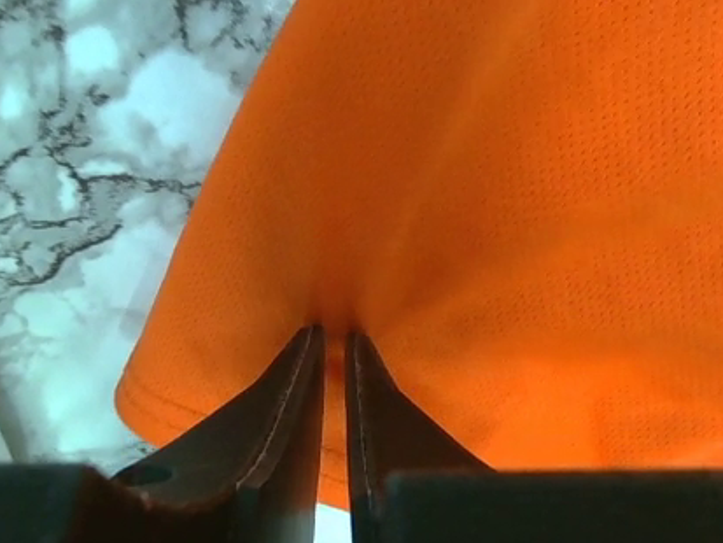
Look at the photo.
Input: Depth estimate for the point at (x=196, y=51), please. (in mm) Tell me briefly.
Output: In camera coordinates, the point at (x=196, y=51) has a depth of 116 millimeters.
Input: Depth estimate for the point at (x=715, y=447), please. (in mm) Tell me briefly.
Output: In camera coordinates, the point at (x=715, y=447) has a depth of 159 millimeters.
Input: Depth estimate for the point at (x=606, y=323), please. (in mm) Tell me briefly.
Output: In camera coordinates, the point at (x=606, y=323) has a depth of 141 millimeters.
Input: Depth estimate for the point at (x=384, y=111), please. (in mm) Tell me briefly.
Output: In camera coordinates, the point at (x=384, y=111) has a depth of 117 millimeters.
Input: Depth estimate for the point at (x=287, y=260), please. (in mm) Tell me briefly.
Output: In camera coordinates, the point at (x=287, y=260) has a depth of 138 millimeters.
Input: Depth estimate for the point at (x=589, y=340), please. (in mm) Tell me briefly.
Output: In camera coordinates, the point at (x=589, y=340) has a depth of 145 millimeters.
